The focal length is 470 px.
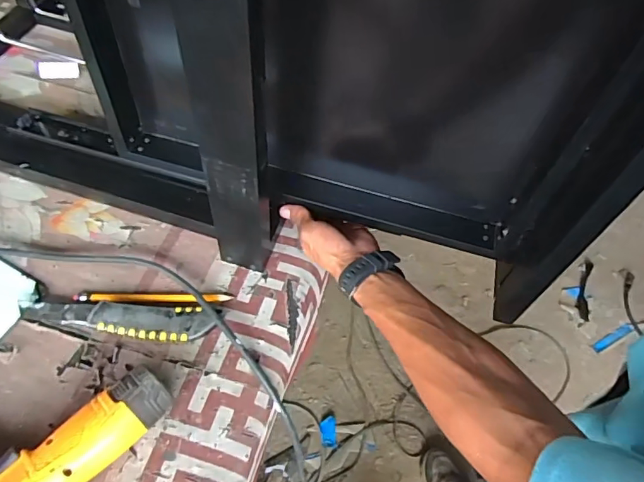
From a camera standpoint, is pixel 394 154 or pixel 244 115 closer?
pixel 244 115

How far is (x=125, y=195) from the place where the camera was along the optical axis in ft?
1.783

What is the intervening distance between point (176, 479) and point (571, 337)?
4.070 ft

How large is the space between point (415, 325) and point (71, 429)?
0.293 metres

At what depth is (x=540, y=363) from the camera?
50.68 inches

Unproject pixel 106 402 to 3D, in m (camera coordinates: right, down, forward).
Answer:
(-0.180, 0.135, 0.395)

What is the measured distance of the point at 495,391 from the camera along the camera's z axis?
314 mm

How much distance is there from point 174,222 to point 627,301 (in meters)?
1.427

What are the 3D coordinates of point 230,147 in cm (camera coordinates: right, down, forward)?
(-7.3, -7.5, 38.0)

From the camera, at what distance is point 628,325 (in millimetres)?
1367

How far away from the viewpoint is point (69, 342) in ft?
1.530

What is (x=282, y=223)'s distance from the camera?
1.796ft

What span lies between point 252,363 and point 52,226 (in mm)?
284

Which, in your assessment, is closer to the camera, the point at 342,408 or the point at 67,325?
the point at 67,325

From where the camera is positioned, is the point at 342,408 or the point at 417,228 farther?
the point at 342,408

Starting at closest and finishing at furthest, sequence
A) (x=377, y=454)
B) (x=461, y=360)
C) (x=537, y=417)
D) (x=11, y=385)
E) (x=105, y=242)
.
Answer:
(x=537, y=417) < (x=461, y=360) < (x=11, y=385) < (x=105, y=242) < (x=377, y=454)

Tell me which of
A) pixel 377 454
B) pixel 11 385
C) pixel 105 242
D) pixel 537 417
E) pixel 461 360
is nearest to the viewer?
pixel 537 417

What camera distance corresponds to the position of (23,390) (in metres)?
0.440

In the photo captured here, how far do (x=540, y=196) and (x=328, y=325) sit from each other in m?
0.912

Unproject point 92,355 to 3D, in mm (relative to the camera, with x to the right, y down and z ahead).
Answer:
(-223, 111, 461)

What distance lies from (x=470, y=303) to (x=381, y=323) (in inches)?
41.38

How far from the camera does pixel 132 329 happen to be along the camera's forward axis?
46.3 cm

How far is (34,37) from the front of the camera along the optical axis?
728 mm
